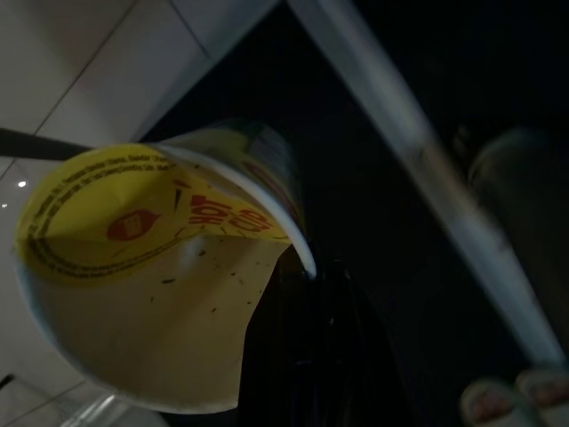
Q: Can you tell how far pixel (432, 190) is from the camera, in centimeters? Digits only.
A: 57.9
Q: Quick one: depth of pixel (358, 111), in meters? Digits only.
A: 0.582
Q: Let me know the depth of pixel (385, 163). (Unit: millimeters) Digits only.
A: 591
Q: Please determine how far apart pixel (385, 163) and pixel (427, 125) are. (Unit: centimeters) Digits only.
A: 8.4
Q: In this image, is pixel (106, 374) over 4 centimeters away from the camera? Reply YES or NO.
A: YES.
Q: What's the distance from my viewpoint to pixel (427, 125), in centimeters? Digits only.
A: 55.6
